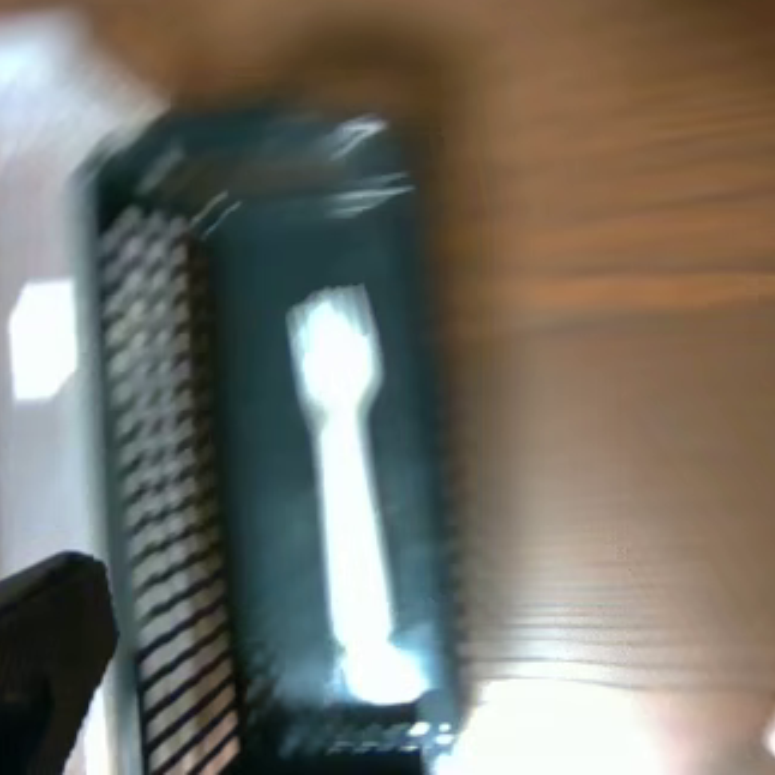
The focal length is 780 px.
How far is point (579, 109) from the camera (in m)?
0.349
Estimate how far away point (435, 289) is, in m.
0.359
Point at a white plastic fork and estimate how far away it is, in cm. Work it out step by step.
Location: (337, 351)
Endpoints: (327, 291), (386, 702)
Span in the image = √((386 - 327)² + (702 - 291)²) = 415 px
Physical span ≈ 19.1 cm
Distance = focal length × physical span / span in the image = 780 × 19.1 / 415 = 35.9 cm
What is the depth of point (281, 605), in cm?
36.3
